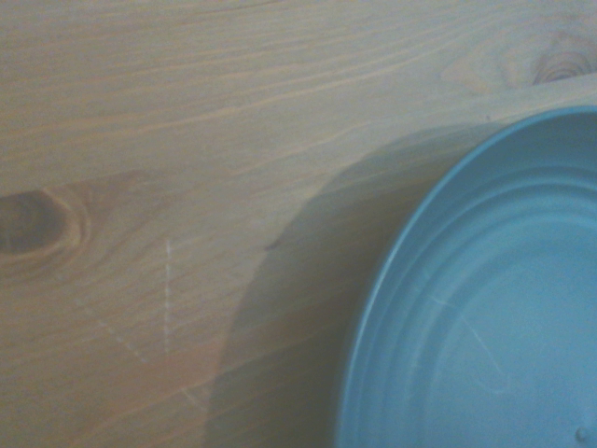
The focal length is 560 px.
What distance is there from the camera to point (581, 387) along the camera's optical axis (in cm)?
17.7

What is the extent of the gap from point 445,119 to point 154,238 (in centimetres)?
9.7

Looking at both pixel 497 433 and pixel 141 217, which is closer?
pixel 141 217

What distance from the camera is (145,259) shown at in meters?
0.138

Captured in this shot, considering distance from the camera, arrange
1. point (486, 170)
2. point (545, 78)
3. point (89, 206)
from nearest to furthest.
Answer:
point (89, 206) < point (486, 170) < point (545, 78)

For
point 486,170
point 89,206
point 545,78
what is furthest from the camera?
point 545,78

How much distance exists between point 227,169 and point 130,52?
37 mm

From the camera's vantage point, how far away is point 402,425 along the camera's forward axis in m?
0.152

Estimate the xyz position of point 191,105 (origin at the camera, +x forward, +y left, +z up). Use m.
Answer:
(0.147, 0.027, 0.032)

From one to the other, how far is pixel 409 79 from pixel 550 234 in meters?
0.066

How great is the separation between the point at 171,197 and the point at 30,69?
0.043 metres

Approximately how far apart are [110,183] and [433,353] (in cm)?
9.7

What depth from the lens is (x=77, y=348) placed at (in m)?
0.131

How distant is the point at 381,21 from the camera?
0.172m

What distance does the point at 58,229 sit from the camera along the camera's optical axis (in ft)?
0.432

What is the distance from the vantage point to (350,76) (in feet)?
0.545

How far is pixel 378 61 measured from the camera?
0.170 m

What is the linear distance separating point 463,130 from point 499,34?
38mm

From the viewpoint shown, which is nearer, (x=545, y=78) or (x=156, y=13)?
(x=156, y=13)

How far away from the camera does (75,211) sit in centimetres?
13.3

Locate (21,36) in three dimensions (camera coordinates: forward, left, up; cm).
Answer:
(13.3, 6.4, 4.5)

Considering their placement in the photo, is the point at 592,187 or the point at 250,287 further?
the point at 592,187

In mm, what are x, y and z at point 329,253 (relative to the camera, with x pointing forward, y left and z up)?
(158, -10, -6)
